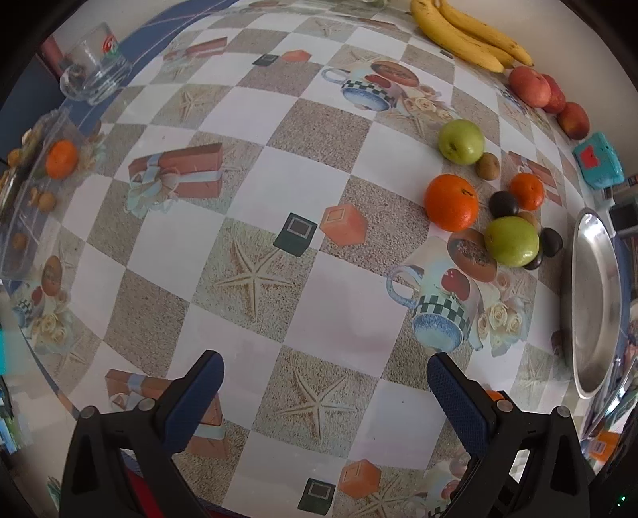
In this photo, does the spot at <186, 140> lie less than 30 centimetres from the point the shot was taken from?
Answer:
Yes.
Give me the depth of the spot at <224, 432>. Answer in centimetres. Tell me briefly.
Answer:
Seen from the camera, the spot at <224, 432> lies at a depth of 13.2 centimetres.
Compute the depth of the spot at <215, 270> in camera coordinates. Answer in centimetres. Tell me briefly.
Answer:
The camera sees the spot at <215, 270> at a depth of 14.7 centimetres.
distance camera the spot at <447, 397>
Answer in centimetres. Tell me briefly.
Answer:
The depth of the spot at <447, 397> is 8.6 centimetres.
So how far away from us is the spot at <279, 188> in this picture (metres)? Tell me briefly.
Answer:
The camera sees the spot at <279, 188> at a depth of 0.155 metres.
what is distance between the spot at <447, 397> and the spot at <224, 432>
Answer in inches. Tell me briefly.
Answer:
Between the spot at <447, 397> and the spot at <224, 432>, the distance is 5.4 inches.
